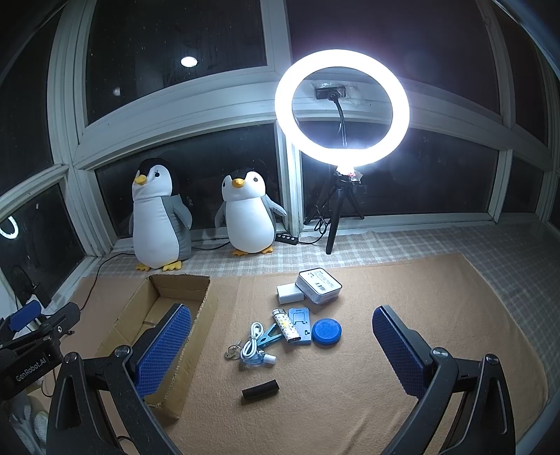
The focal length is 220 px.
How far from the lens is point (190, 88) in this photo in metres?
0.381

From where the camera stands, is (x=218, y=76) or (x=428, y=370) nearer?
(x=428, y=370)

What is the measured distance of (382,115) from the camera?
1.358 ft

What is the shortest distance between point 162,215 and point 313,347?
455mm

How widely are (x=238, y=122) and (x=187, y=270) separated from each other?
0.389m

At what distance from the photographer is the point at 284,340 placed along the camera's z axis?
33.6 cm

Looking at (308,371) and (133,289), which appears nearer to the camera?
(308,371)

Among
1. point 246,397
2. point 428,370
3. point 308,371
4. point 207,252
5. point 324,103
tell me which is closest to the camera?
point 428,370

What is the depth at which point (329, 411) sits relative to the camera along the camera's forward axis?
22.3 centimetres

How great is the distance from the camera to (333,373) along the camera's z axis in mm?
274

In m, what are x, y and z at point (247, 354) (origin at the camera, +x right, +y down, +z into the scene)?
(-0.051, 0.169, 0.297)

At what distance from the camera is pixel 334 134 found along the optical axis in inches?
15.92

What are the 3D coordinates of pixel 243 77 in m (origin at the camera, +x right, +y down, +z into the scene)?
(-0.086, -0.375, 0.378)

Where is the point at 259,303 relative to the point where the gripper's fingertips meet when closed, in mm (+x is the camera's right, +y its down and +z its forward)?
(-44, 82, 282)

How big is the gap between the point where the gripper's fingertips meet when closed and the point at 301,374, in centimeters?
22.1

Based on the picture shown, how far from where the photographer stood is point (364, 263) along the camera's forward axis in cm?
48.6

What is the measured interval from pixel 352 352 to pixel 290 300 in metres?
0.154

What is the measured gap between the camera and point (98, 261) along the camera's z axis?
0.584 m

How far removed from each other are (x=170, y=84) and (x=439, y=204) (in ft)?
2.985

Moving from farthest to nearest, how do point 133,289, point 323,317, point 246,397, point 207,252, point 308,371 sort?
point 207,252 > point 133,289 > point 323,317 > point 308,371 > point 246,397

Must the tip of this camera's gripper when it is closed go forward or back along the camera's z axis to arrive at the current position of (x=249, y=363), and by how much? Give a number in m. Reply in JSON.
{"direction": "forward", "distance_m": 0.165}

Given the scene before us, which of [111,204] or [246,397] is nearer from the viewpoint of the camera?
[246,397]

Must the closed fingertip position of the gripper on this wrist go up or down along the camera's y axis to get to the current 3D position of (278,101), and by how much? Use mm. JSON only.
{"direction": "up", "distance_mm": 304}

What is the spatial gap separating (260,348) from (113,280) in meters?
0.498

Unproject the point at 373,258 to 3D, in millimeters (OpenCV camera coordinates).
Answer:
(229, 38, 500)

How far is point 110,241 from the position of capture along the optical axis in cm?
62.8

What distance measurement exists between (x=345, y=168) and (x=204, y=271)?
42.0cm
